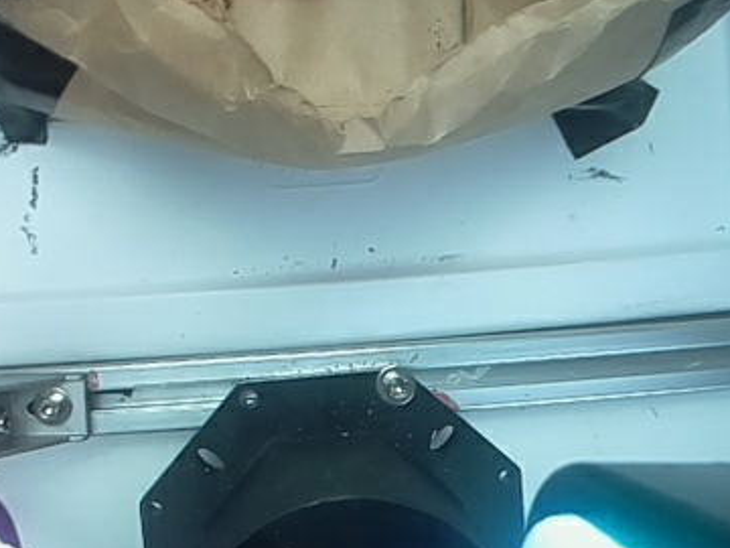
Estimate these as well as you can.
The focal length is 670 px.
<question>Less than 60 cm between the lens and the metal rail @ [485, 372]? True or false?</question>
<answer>true</answer>
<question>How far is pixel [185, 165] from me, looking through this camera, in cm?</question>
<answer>27.5</answer>
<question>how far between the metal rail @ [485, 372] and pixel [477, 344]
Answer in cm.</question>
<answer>1.3</answer>
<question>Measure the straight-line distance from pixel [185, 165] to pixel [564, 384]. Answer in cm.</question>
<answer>18.7</answer>
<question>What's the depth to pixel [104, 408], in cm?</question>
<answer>26.7</answer>
